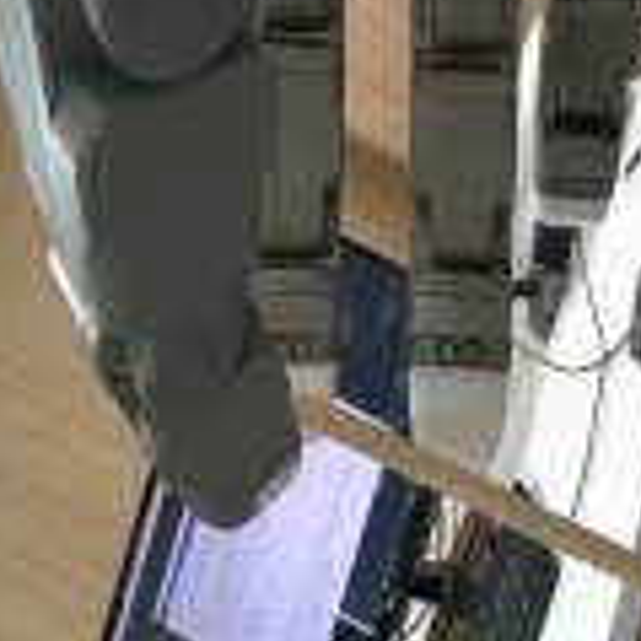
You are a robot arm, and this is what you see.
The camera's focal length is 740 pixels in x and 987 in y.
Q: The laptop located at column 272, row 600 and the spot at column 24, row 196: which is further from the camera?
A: The spot at column 24, row 196 lies farther out.
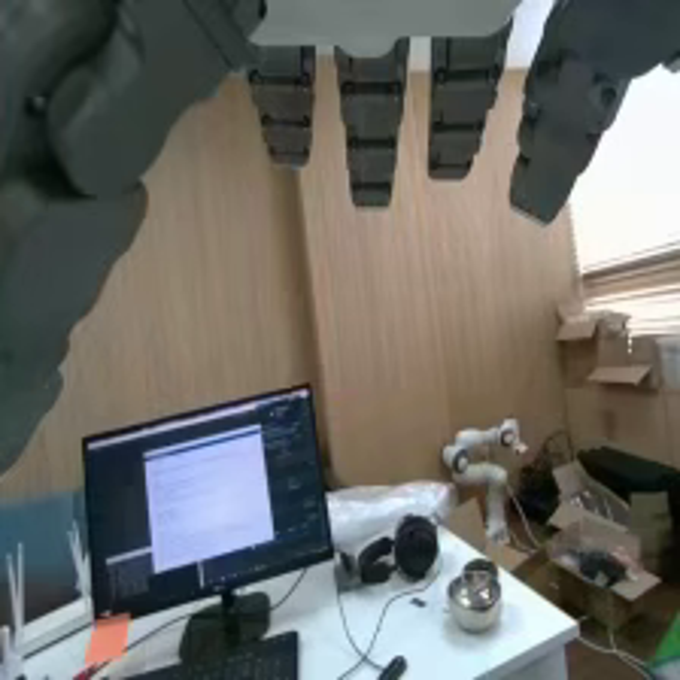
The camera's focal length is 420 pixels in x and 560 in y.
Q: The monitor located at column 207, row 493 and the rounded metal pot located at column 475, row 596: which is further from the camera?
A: The monitor lies farther out.
